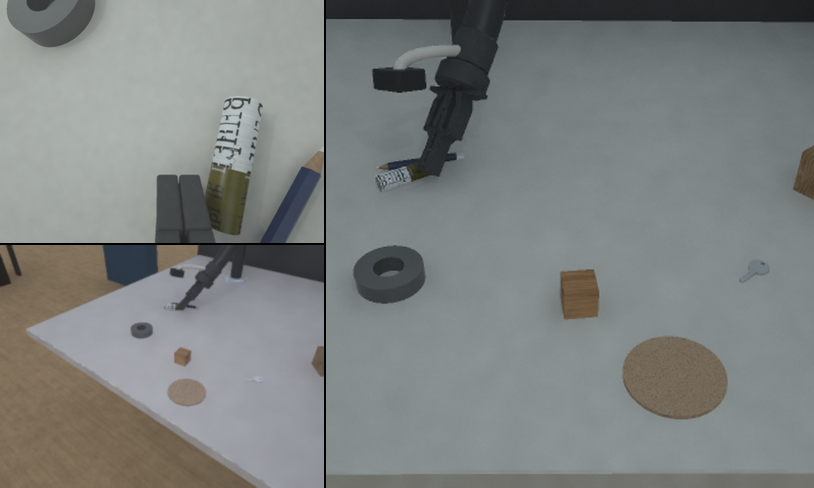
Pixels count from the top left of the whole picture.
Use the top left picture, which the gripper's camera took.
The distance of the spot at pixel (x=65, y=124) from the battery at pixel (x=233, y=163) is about twelve centimetres.
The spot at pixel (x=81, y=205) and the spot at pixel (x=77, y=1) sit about fifteen centimetres from each other.
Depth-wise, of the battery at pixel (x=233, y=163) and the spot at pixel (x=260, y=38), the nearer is the battery at pixel (x=233, y=163).
